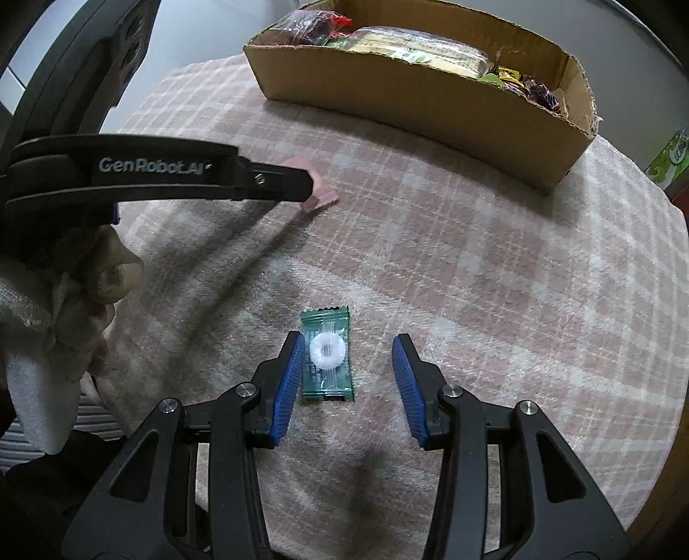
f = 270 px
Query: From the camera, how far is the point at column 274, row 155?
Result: Somewhere near 18 cm.
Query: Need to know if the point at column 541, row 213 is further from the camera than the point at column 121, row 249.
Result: Yes.
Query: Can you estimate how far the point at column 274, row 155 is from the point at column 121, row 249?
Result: About 13 cm.
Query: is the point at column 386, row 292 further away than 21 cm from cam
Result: No.
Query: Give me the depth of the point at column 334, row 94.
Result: The camera is 16 cm from the point at column 334, row 94.
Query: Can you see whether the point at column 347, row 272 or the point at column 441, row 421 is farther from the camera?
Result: It would be the point at column 347, row 272.
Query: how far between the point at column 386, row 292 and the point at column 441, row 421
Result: Roughly 8 cm in a straight line.
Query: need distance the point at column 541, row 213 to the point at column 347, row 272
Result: Close to 13 cm.
